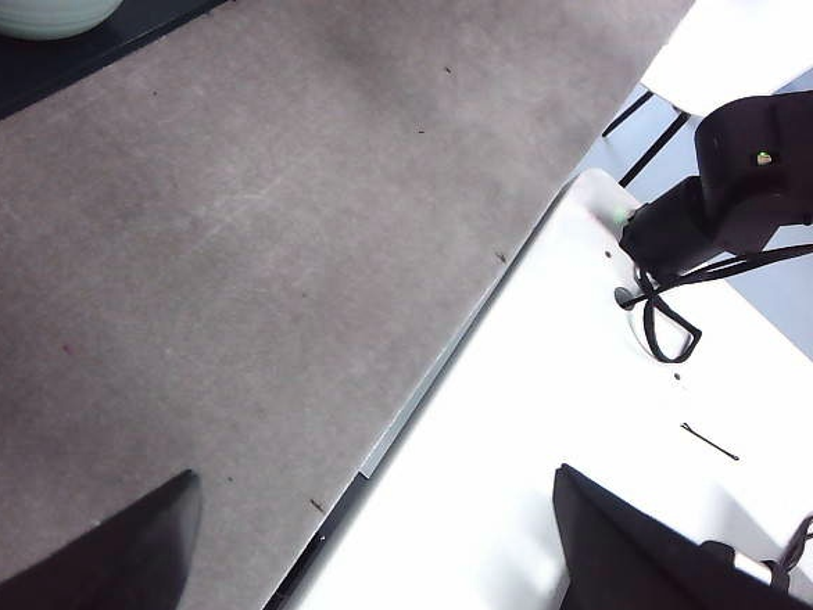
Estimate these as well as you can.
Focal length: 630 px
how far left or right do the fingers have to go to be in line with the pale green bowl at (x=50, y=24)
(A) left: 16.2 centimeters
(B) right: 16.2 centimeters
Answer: A
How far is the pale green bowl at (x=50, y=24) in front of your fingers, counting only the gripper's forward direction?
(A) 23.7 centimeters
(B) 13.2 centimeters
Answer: A
